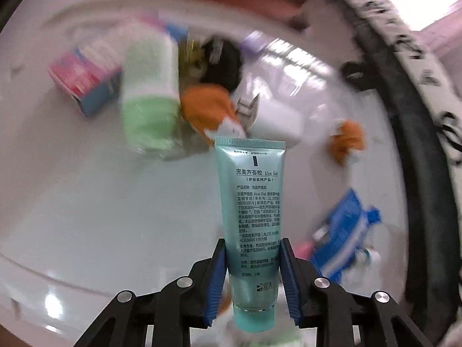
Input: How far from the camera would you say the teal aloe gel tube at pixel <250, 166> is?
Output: 93 mm.
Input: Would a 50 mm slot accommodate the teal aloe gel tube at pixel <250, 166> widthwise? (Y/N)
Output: Y.
